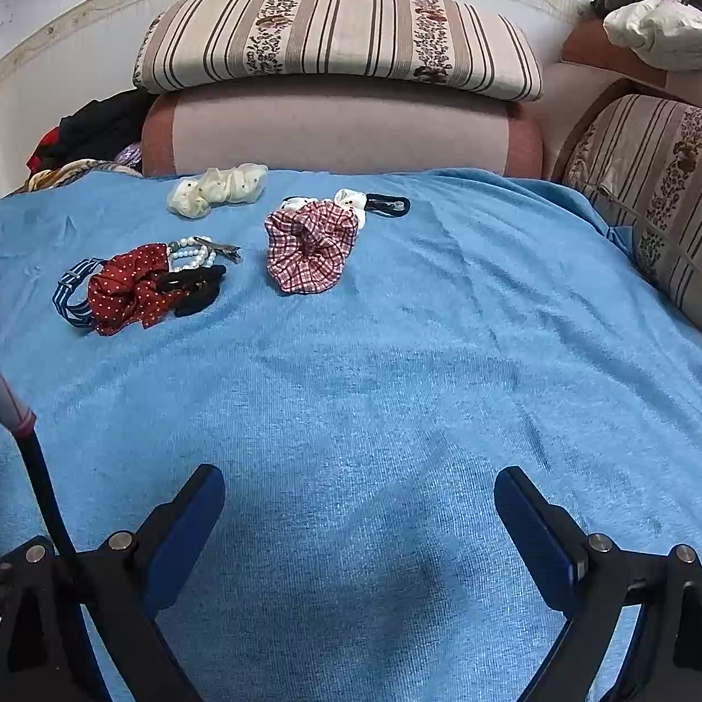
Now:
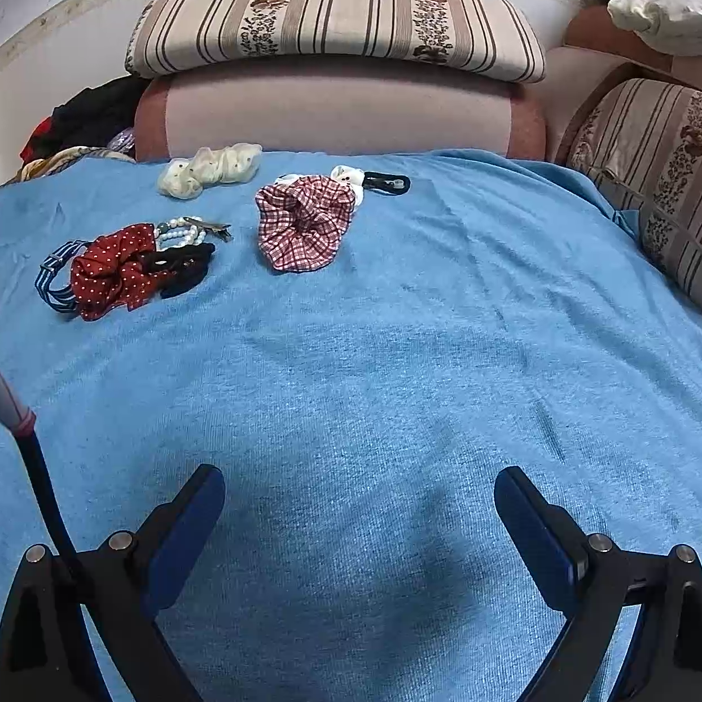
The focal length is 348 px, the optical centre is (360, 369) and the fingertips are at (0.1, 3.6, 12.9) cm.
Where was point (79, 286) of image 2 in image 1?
[96, 303]
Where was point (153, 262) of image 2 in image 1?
[167, 282]
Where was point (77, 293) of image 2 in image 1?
[94, 310]
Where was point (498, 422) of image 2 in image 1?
[489, 435]
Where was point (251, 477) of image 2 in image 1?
[266, 483]
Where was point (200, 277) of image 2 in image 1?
[212, 297]
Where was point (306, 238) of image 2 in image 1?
[312, 261]
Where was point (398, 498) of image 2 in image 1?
[397, 503]
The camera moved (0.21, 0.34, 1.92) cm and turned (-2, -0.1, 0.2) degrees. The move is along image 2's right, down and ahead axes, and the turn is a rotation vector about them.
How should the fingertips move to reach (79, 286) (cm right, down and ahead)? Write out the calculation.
In image 1: (96, 303)
Lens distortion: too large to triangulate
Depth by eye ≈ 18.3 cm
Right of the camera ≈ -20.1 cm
Down from the camera ≈ -6.0 cm
Offset = (right, down, depth) - fingertips = (-20.1, -6.0, 18.3) - (0.1, 3.6, 12.9) = (-20.2, -9.6, 5.4) cm
Between the fingers? no
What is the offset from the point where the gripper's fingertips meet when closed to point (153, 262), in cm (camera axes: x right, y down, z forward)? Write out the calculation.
In image 1: (167, 282)
Lens distortion: too large to triangulate
Depth by eye ≈ 22.1 cm
Right of the camera ≈ -15.6 cm
Down from the camera ≈ -8.1 cm
Offset = (right, down, depth) - fingertips = (-15.6, -8.1, 22.1) - (0.1, 3.6, 12.9) = (-15.7, -11.7, 9.2) cm
Between the fingers? no
